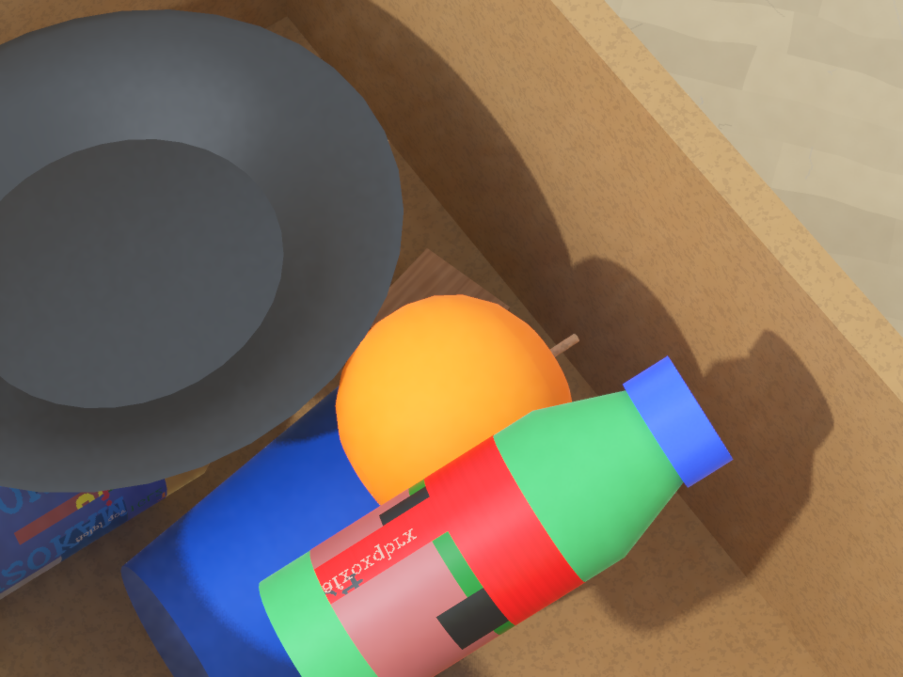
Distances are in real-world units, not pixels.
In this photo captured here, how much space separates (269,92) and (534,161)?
0.262 feet

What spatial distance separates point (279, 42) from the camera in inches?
30.86

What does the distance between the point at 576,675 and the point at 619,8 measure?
0.790 ft

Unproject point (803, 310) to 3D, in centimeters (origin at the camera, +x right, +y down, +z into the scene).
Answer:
(8.8, -0.7, 69.6)

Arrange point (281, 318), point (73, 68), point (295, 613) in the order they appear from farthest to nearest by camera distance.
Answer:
point (73, 68)
point (281, 318)
point (295, 613)

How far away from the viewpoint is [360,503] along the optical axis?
75.7 centimetres

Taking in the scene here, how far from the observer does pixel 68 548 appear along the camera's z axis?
804 mm

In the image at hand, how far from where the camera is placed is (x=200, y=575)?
0.753m

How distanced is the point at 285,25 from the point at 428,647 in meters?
0.314

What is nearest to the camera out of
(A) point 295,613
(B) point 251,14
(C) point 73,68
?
(A) point 295,613

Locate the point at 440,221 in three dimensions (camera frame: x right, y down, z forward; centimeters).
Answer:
(-0.3, -3.8, 89.0)

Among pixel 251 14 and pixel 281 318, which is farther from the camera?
pixel 251 14

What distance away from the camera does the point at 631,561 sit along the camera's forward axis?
83.6 centimetres

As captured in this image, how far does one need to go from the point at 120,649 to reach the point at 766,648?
0.191 meters

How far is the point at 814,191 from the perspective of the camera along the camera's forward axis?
2.959ft

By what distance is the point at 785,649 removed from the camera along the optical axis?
823 mm

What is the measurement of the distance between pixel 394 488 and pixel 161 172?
0.427 feet

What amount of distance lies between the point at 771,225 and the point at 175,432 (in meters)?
0.163

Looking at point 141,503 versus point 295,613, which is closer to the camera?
point 295,613

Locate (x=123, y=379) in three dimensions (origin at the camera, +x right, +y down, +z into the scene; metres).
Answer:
(-0.088, 0.011, 0.744)

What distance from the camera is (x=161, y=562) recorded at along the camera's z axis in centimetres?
76.0

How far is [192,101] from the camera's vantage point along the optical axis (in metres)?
0.788
